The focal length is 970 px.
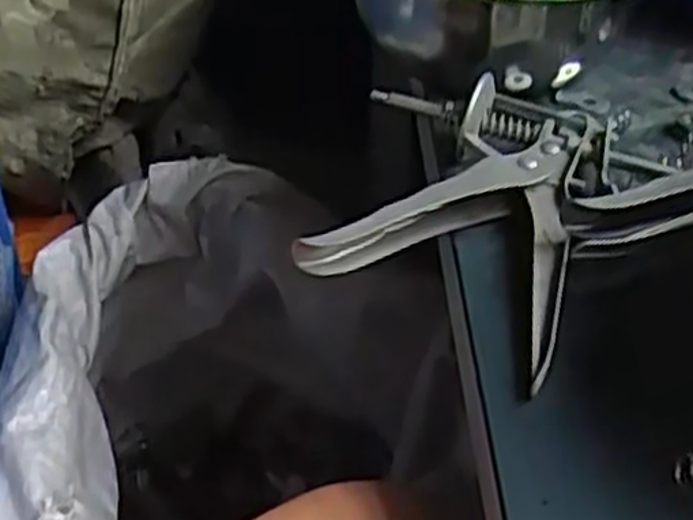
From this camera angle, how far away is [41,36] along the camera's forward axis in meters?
1.039

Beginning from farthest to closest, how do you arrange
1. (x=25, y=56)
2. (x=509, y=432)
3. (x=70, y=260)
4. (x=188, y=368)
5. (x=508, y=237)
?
(x=25, y=56) → (x=188, y=368) → (x=70, y=260) → (x=508, y=237) → (x=509, y=432)

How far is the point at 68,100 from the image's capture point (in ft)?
3.283

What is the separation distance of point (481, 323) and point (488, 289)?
1.9 centimetres

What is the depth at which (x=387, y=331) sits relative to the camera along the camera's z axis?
2.170 feet

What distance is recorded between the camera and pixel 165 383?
2.645 ft

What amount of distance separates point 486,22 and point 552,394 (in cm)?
19.4

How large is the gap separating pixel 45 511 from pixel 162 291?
24.4 cm

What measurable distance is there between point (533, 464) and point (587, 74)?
0.245 metres

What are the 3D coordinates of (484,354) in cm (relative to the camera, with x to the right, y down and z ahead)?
(5.2, 3.6, 37.1)

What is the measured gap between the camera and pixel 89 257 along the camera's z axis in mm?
683

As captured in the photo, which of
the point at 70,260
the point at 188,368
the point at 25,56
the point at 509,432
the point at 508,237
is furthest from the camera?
the point at 25,56

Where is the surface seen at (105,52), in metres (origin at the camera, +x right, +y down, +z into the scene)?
(-0.242, -0.209, 0.974)

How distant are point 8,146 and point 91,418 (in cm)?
52.0

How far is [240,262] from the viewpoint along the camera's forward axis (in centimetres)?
70.1

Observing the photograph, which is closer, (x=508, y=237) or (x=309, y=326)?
(x=508, y=237)

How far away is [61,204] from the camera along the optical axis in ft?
3.664

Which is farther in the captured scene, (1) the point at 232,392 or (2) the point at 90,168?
(2) the point at 90,168

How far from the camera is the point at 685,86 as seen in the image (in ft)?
1.682

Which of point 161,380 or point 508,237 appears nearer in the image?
point 508,237

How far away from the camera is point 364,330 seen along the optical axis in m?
0.670

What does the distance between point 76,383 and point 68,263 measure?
0.313ft

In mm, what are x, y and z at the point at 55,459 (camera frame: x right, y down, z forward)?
(-172, 118, 571)
